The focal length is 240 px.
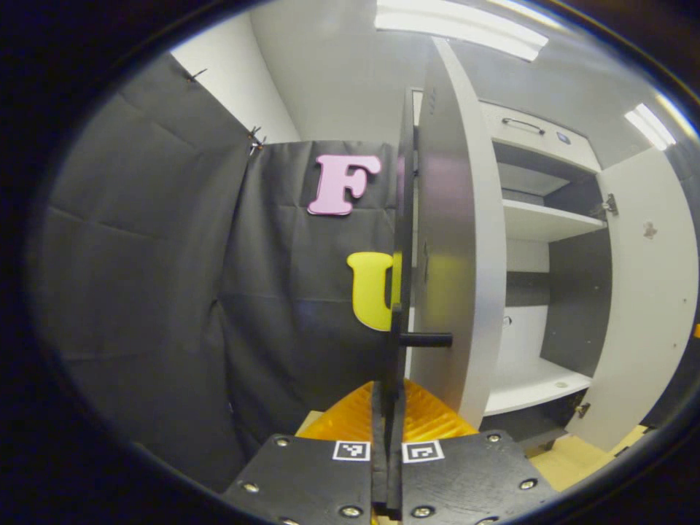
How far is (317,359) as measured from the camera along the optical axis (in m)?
0.331

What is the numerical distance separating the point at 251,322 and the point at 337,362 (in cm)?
15.7

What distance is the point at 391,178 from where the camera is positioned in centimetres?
37.7

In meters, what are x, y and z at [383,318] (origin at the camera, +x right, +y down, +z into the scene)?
(0.048, 0.092, 0.327)

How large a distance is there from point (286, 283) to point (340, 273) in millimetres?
85

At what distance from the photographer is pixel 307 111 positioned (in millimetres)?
1199

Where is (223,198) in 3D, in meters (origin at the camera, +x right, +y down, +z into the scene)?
(-0.231, -0.128, 0.362)

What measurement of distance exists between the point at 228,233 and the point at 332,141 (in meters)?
0.274

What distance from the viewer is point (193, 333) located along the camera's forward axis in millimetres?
307

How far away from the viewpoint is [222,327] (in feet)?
1.148

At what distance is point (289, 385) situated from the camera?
13.17 inches

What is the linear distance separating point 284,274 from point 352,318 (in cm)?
12.9

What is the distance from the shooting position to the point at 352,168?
1.267 feet

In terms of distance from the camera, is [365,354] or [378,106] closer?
[365,354]

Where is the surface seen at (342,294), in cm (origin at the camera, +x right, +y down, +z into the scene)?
(-1.2, 5.4, 34.0)

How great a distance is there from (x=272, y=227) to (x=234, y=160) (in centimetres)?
19.6

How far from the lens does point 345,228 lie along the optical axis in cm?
35.8

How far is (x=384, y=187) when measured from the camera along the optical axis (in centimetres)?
37.3

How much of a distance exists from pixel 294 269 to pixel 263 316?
100mm

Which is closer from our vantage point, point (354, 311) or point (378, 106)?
point (354, 311)
